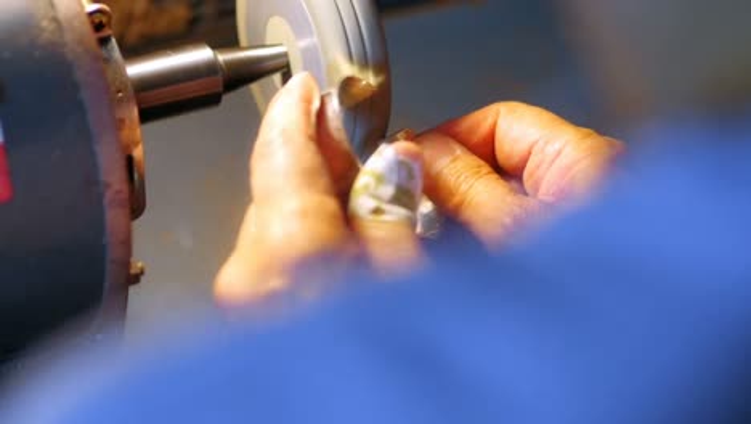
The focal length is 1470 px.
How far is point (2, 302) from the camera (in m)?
0.55
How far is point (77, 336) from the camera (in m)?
0.58
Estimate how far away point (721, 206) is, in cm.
49.2
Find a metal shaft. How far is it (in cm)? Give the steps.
Position in the image: (198, 76)
Endpoints: (133, 90), (286, 57)
Apparent size = √((286 - 133)² + (90 - 57)²) = 157 px
Physical size ≈ 6.5 cm
Distance = focal length × physical size / apparent size = 1470 × 6.5 / 157 = 60.9 cm
